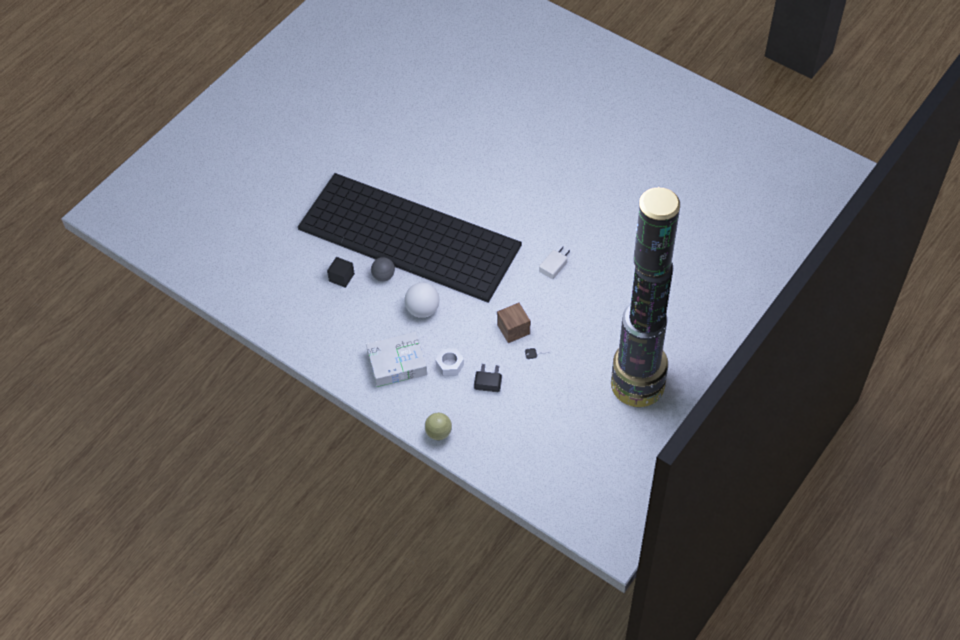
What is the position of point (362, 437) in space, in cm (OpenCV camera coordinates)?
(-24.7, 24.7, 302.3)

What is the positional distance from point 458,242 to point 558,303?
0.200m

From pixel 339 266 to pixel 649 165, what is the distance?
1.886 ft

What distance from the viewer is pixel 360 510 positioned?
292.8cm

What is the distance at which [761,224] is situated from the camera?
2426 mm

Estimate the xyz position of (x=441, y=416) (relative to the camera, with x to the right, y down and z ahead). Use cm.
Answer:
(-5.8, 14.7, 218.2)

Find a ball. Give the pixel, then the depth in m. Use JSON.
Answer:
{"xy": [382, 269], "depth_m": 2.345}

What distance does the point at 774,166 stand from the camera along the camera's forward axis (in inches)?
98.25

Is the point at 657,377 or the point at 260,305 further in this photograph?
the point at 260,305

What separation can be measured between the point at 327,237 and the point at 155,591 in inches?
34.86

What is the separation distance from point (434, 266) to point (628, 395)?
0.400 m

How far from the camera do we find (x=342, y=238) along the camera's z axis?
7.906 feet

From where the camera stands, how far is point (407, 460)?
2.990 metres

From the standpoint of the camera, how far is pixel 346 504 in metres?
2.936

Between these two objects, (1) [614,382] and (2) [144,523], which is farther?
(2) [144,523]

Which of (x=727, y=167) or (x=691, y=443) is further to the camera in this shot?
(x=727, y=167)

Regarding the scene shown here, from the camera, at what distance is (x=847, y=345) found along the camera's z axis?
246.9 cm

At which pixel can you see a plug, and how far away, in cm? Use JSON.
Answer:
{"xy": [553, 263], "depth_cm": 236.7}

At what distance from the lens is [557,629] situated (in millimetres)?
2777
